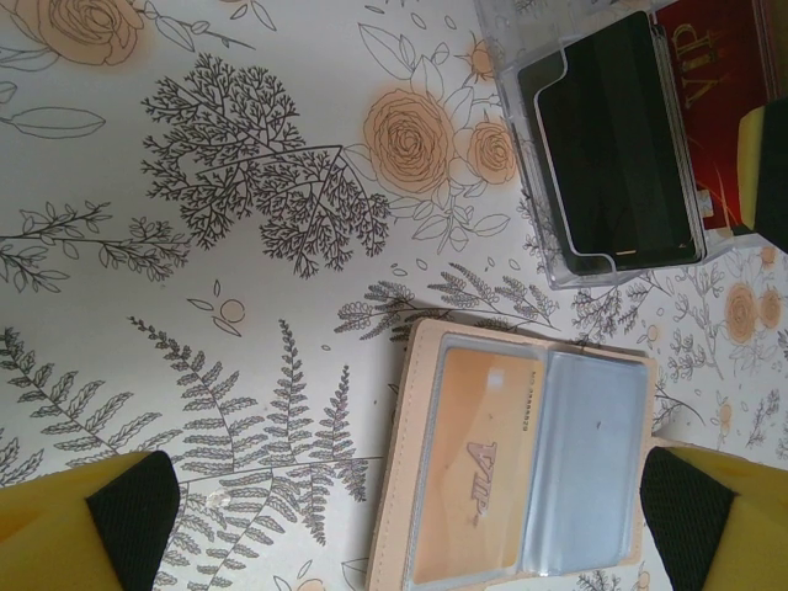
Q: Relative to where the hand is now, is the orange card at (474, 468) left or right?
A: Relative to the gripper, the orange card at (474, 468) is on the right.
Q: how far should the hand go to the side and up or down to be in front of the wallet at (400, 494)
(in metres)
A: To face the wallet at (400, 494) head-on, the hand should translate 0.001 m to the left and 0.066 m down.
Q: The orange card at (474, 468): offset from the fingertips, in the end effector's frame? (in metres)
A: Using the gripper's own axes, the move from the fingertips to the orange card at (474, 468) is 0.028 m to the right, 0.070 m down and 0.069 m forward.
